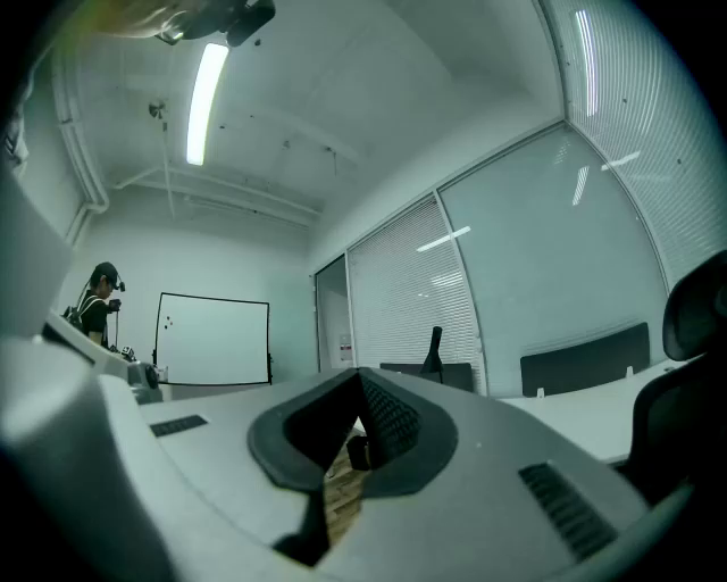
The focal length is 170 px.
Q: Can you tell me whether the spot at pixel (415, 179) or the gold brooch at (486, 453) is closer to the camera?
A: I don't see the gold brooch anywhere in the frame.
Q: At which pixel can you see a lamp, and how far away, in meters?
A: (432, 351), 0.81 m
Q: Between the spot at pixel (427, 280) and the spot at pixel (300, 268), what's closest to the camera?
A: The spot at pixel (427, 280) is closest.
